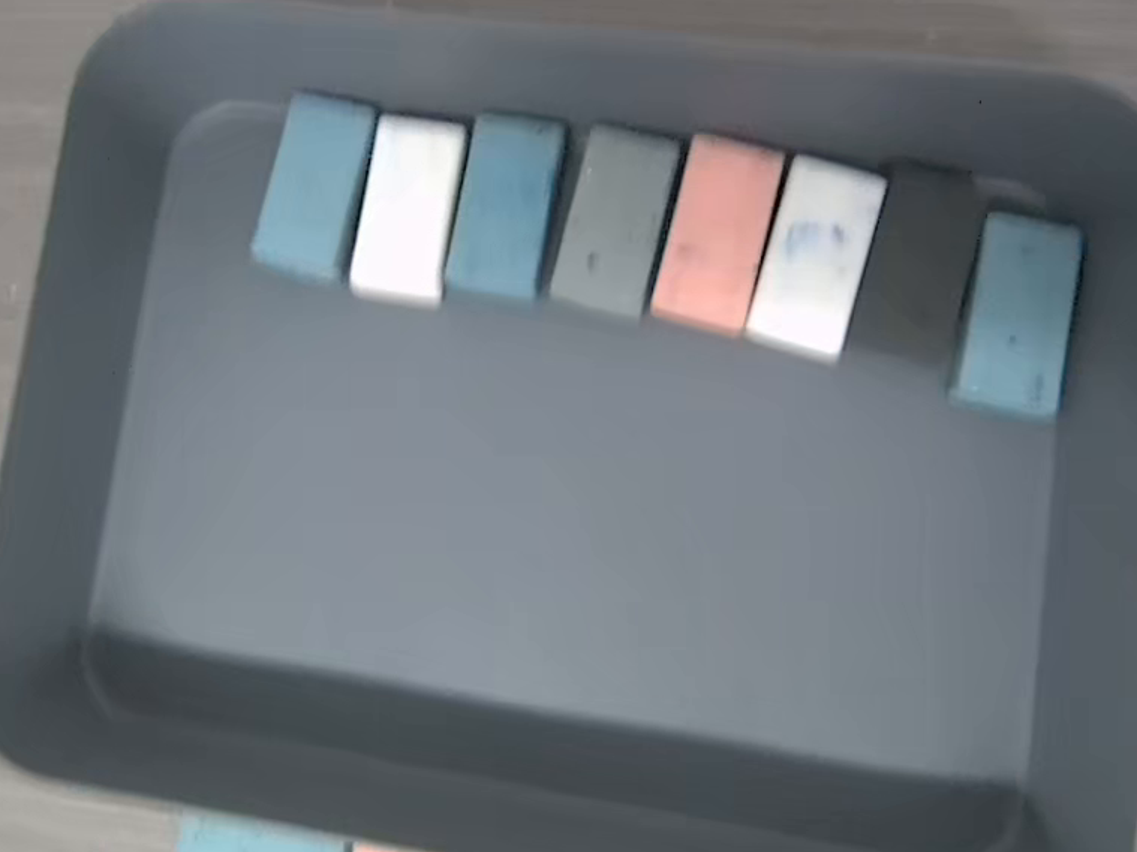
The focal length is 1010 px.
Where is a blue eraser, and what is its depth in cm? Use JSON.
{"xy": [1014, 337], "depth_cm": 25.4}
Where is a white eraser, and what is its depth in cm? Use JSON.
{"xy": [415, 150], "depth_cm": 27.9}
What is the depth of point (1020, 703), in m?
0.253
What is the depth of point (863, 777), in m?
0.256
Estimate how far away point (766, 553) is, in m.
0.265
